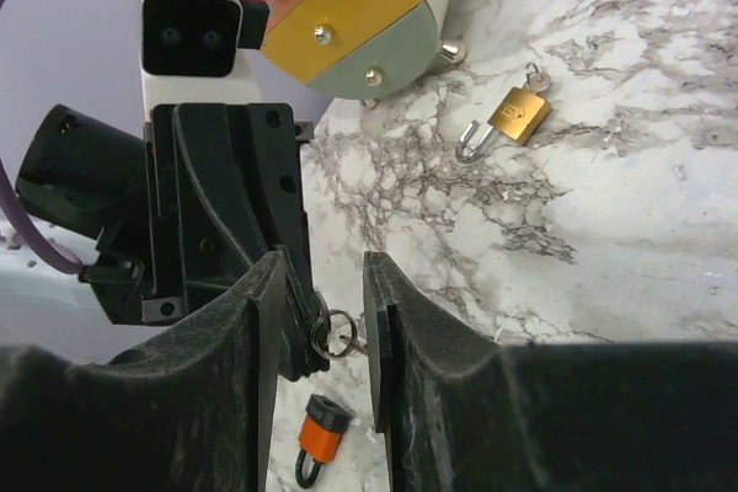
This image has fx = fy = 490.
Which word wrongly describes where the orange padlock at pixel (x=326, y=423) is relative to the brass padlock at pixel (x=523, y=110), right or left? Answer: Right.
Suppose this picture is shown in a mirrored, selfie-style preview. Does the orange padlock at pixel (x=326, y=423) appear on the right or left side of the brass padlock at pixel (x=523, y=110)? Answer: Right.
